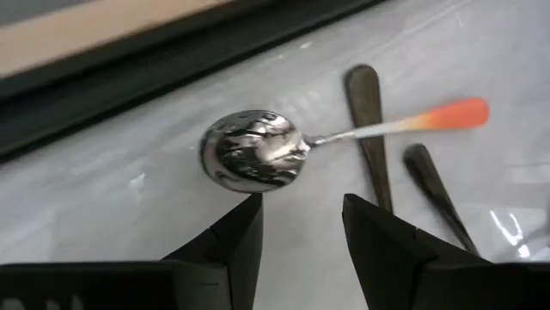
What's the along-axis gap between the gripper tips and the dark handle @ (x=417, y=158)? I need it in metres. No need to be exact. 0.05 m ahead.
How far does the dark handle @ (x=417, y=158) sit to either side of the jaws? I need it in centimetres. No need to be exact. I'd say 7 cm right.
